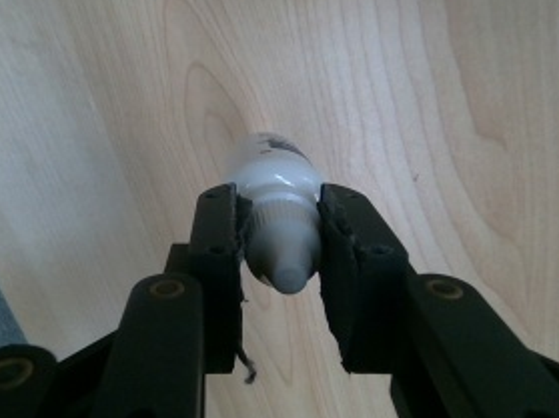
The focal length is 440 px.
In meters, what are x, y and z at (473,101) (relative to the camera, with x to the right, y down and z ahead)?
(0.088, -0.049, 0.203)

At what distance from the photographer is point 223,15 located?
178mm

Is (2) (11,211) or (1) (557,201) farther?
(1) (557,201)

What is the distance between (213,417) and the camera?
0.241 metres

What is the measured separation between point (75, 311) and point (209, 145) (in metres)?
0.108

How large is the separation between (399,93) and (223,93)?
79 millimetres

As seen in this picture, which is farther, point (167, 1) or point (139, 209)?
point (139, 209)

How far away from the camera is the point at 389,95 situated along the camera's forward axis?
198 mm

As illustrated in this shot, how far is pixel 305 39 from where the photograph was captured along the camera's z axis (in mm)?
185

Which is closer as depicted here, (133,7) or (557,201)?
(133,7)

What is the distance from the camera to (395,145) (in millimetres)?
205

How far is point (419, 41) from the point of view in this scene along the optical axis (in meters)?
0.192

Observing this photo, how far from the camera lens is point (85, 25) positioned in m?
0.172

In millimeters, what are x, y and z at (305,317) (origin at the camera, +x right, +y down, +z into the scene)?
(13, 56, 229)

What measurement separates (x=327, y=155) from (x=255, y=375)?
0.122m

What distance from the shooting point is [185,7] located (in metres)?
0.175

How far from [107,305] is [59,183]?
0.066 metres

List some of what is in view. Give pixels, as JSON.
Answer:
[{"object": "small white bottle", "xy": [279, 215]}]
